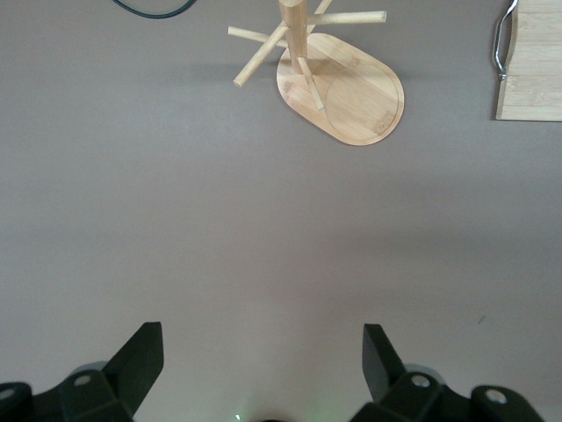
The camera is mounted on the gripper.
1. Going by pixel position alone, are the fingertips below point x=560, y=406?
No.
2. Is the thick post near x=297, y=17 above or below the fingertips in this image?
Above.
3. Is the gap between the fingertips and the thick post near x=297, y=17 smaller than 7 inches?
No.
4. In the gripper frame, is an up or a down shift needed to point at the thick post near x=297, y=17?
Up.
